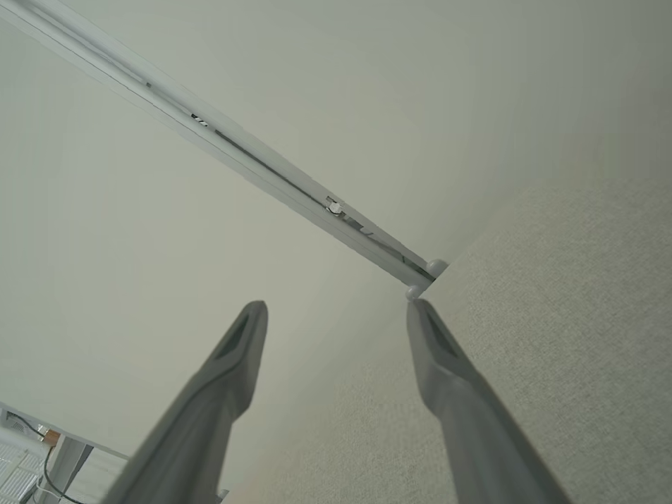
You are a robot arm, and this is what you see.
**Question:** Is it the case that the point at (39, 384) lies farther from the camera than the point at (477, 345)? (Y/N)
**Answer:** Y

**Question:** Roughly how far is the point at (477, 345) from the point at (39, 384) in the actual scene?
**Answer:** 1185mm

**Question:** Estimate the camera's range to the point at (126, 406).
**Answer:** 954mm

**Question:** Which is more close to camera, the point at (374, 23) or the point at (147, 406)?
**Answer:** the point at (374, 23)

